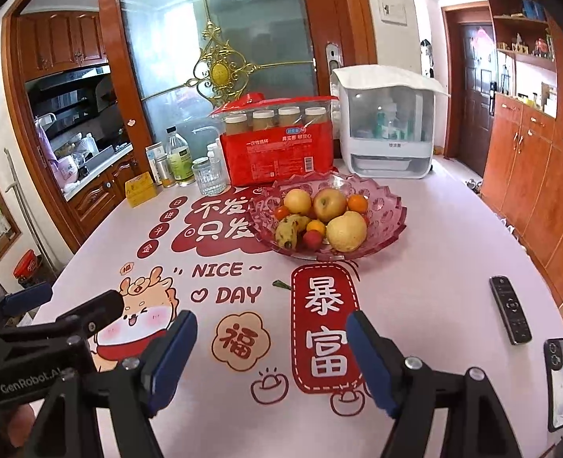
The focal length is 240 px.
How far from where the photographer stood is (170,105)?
27.61 inches

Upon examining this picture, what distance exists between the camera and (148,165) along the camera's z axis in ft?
2.636

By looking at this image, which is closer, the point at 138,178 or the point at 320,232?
the point at 320,232

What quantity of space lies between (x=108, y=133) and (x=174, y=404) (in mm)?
2445

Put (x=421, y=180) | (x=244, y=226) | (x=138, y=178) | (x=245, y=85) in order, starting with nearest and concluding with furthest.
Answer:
(x=244, y=226), (x=421, y=180), (x=245, y=85), (x=138, y=178)

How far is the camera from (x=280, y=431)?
0.193m

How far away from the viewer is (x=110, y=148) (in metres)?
1.496

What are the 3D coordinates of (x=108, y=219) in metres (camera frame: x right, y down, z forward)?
(-0.573, -0.044, 0.661)

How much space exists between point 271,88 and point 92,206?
1409 millimetres

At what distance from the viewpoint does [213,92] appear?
0.682 metres

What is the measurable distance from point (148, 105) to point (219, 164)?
40.6 cm

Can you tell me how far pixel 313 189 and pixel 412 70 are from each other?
555mm

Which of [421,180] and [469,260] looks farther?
[421,180]

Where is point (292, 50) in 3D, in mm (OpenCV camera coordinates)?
(41, -553, 600)

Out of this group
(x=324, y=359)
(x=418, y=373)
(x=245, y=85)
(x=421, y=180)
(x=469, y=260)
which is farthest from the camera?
(x=245, y=85)

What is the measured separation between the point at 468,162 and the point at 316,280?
3.234 m

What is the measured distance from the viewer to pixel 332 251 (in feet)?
1.349

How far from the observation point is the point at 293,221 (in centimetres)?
39.8

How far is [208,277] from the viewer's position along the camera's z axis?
0.398 metres

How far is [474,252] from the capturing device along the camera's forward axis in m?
0.360

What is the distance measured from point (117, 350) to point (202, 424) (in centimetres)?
19.2

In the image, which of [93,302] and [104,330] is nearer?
[93,302]

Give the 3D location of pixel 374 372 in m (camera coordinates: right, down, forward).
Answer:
(0.036, 0.053, 0.075)
